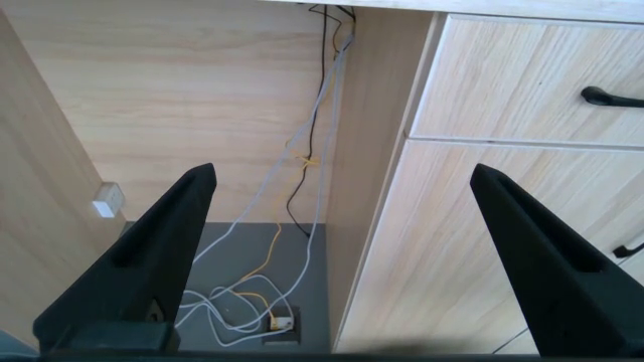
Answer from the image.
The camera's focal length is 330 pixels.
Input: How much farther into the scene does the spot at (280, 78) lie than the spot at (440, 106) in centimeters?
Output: About 50.0 cm further away.
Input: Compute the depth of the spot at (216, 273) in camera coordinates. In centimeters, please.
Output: 110.1 cm or so.
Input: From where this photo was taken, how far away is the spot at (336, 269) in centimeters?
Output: About 88.3 cm from the camera.
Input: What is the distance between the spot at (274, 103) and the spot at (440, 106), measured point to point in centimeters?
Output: Around 61.6 cm, point to point.
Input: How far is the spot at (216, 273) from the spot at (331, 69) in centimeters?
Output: They're about 72.2 cm apart.
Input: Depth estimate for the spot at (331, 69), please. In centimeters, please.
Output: 79.4 cm from the camera.
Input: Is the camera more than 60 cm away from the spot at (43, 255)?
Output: yes
